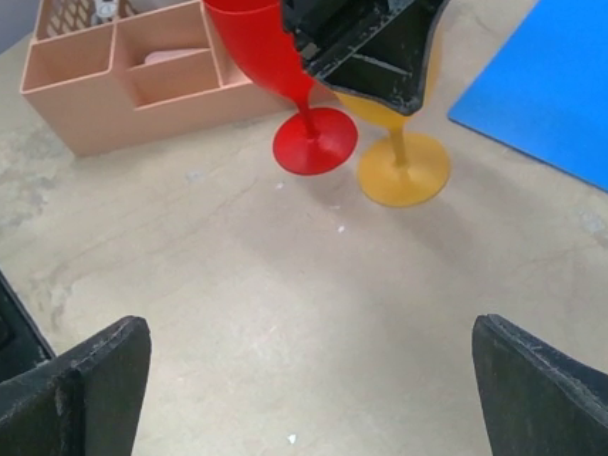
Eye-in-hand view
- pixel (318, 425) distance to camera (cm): 40.6
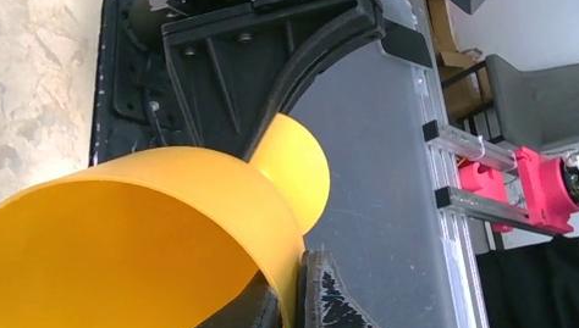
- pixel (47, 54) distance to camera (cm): 46.2
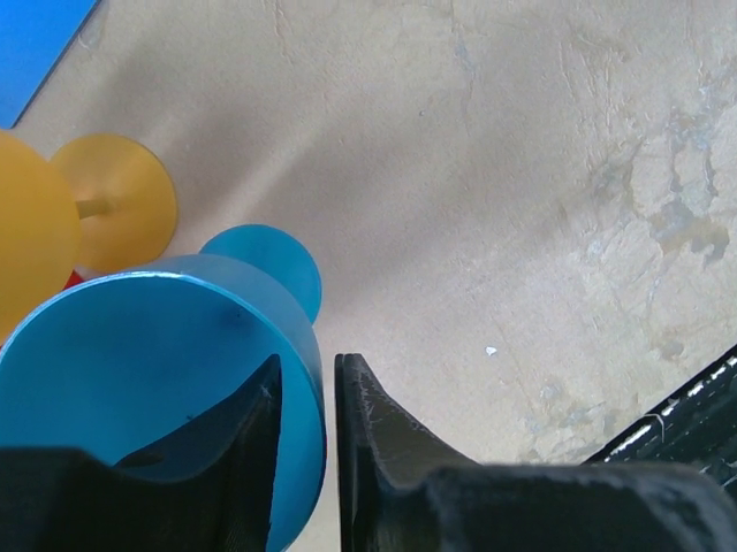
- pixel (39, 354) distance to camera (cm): 12.3
